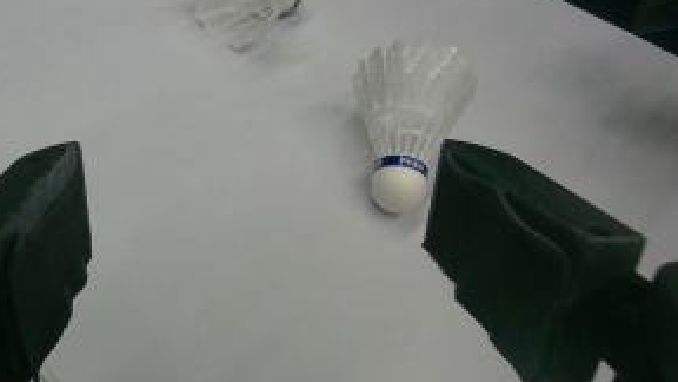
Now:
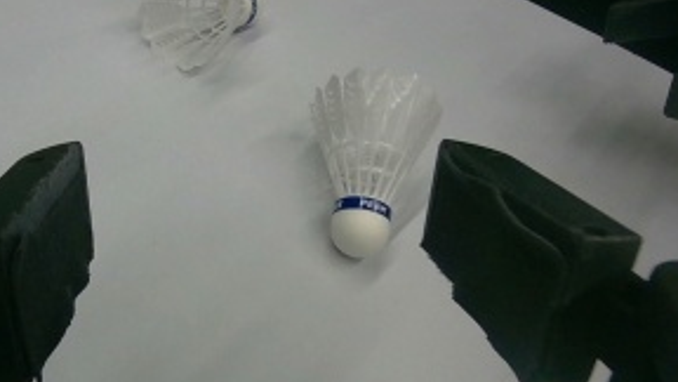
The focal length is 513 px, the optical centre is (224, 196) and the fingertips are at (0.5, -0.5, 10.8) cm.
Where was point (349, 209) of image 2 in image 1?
[389, 167]
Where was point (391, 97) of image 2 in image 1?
[431, 67]
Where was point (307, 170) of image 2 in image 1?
[348, 138]
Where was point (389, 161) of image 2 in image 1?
[428, 125]
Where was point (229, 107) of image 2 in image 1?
[275, 82]
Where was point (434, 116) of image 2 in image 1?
[470, 87]
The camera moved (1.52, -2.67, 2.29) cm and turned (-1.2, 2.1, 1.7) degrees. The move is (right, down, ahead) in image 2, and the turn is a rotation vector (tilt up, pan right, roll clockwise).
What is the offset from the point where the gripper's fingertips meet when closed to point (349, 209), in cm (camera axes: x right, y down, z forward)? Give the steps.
Same point in image 1: (389, 167)
Lens distortion: small
With the camera's turn undone = (389, 167) rotated by (1.2, -2.1, -1.7) degrees = (368, 152)
Disparity in y = 152 − 209 = -57 px
Pixels from centre = 152 − 196 = -44 px
Depth = (focal length × move down − pixels from centre × move ahead) ÷ disparity = (513 × (-2.67) − (-44) × 2.29) ÷ (-57) = (-1369.71 − (-100.76)) ÷ (-57) = -1268.95 ÷ (-57) = 22.3 cm
Right of the camera = (x − centre x) × depth ÷ focal length = (349 − 224) × 22.3 ÷ 513 = 5.4 cm
Down from the camera = (y − centre y) × depth ÷ focal length = (209 − 196) × 22.3 ÷ 513 = 0.6 cm
Offset = (right, down, depth) − fingertips = (5.4, 0.6, 22.3) − (0.5, -0.5, 10.8) = (4.9, 1.1, 11.5) cm
If I closed now, would that point be between the fingertips? no
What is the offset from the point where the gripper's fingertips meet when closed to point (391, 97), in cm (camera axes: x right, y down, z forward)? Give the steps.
Same point in image 1: (431, 67)
Lens distortion: small
With the camera's turn undone = (431, 67) rotated by (1.2, -2.1, -1.7) degrees = (407, 52)
Disparity in y = 52 − 97 = -45 px
Pixels from centre = 52 − 196 = -144 px
Depth = (focal length × move down − pixels from centre × move ahead) ÷ disparity = (513 × (-2.67) − (-144) × 2.29) ÷ (-45) = (-1369.71 − (-329.76)) ÷ (-45) = -1039.95 ÷ (-45) = 23.1 cm
Right of the camera = (x − centre x) × depth ÷ focal length = (391 − 224) × 23.1 ÷ 513 = 7.5 cm
Down from the camera = (y − centre y) × depth ÷ focal length = (97 − 196) × 23.1 ÷ 513 = -4.5 cm
Offset = (right, down, depth) − fingertips = (7.5, -4.5, 23.1) − (0.5, -0.5, 10.8) = (7.0, -4.0, 12.3) cm
If I closed now, would that point be between the fingertips? no
